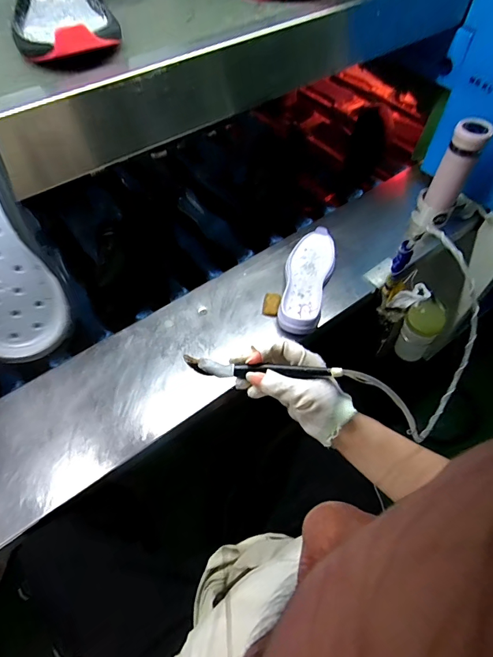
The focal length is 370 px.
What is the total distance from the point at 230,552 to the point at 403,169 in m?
1.081

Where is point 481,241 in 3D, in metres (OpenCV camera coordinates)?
(0.613, -0.227, 0.965)

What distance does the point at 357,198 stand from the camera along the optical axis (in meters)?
1.084

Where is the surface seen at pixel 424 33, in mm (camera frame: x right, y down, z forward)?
(377, -624, 782)

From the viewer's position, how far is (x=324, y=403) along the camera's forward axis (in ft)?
1.224

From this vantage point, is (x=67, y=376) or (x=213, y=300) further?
(x=213, y=300)

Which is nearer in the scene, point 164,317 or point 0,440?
point 0,440

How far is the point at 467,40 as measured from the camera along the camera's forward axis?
751mm

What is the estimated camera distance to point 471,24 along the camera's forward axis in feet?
2.385

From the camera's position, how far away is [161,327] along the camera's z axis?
74.2cm

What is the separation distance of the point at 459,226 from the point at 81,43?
36.45 inches

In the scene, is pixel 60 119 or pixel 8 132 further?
pixel 60 119

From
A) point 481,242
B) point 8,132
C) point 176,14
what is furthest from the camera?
point 481,242

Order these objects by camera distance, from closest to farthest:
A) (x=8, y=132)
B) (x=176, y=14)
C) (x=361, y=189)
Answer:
1. (x=176, y=14)
2. (x=8, y=132)
3. (x=361, y=189)

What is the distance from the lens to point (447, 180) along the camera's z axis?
783 mm

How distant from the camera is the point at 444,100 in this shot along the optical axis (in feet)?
2.848

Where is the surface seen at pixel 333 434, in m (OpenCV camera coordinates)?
(0.089, 0.107, 0.374)

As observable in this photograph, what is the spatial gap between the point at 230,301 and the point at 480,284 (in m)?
0.767

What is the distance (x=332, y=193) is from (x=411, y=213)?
1.041 ft

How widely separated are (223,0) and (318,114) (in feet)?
2.462

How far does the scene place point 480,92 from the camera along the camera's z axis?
77.7cm

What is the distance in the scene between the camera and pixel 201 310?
763 mm

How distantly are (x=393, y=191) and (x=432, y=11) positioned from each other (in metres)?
0.418
